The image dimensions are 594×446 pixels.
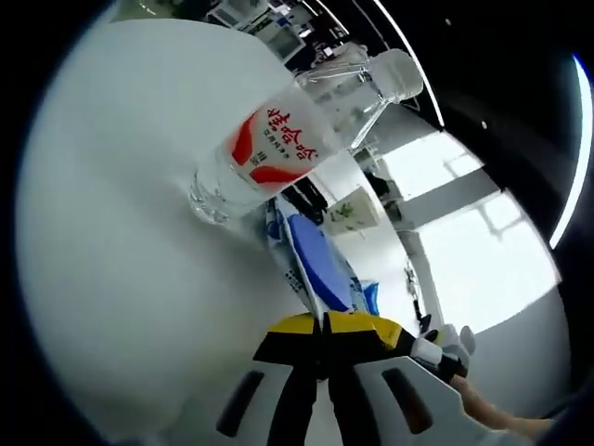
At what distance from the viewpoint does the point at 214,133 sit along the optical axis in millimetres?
180

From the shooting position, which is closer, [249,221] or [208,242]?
[208,242]

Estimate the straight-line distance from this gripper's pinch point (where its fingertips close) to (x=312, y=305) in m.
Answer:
0.018

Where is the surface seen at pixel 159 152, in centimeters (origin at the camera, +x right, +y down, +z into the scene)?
(-13.0, -6.3, 11.4)

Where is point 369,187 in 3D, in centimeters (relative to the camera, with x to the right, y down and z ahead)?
(28.5, -22.4, 101.5)

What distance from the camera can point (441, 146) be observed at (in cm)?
329.5

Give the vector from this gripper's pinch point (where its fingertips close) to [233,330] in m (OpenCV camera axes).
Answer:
(-0.060, 0.025, -0.001)

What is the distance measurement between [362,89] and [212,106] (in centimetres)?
20.7

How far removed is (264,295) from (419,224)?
2963 mm

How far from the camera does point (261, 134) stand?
90mm

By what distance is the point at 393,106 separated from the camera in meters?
5.195

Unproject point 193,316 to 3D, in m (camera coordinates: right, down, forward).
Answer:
(-0.082, 0.058, 0.102)

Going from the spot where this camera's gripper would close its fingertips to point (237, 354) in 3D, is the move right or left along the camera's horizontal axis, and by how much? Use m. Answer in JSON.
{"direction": "left", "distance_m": 0.056}

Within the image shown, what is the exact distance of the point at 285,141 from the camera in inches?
3.63

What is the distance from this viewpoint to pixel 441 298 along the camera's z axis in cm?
197.2

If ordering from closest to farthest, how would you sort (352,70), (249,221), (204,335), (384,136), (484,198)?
(352,70)
(204,335)
(249,221)
(484,198)
(384,136)

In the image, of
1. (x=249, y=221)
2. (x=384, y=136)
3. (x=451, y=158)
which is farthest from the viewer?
(x=384, y=136)

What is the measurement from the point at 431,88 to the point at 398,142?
1.641 metres

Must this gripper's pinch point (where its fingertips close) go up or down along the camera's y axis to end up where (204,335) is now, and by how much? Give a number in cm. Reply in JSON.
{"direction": "down", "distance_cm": 2.1}

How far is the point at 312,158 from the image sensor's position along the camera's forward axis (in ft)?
0.331

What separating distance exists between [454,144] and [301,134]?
451.8 cm

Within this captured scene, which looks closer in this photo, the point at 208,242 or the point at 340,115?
the point at 340,115

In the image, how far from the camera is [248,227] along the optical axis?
181 mm

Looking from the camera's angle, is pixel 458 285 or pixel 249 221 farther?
pixel 458 285

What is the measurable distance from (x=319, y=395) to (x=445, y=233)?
289.9 centimetres

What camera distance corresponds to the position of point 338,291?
14.3 cm

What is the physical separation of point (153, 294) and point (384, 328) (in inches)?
6.93
